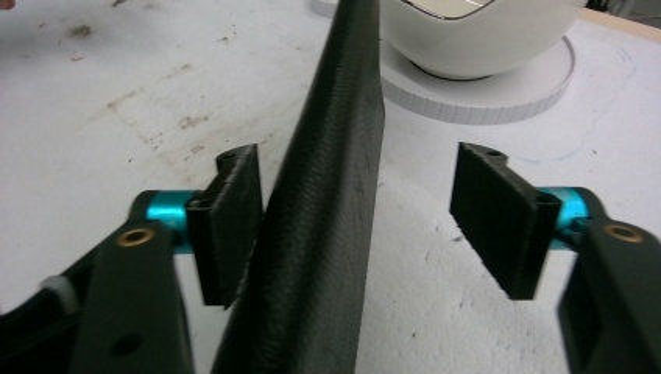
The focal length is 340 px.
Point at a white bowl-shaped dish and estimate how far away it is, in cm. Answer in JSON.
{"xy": [471, 42], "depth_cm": 19.8}
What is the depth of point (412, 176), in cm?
21.1
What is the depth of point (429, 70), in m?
0.244
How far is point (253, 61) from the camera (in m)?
0.297
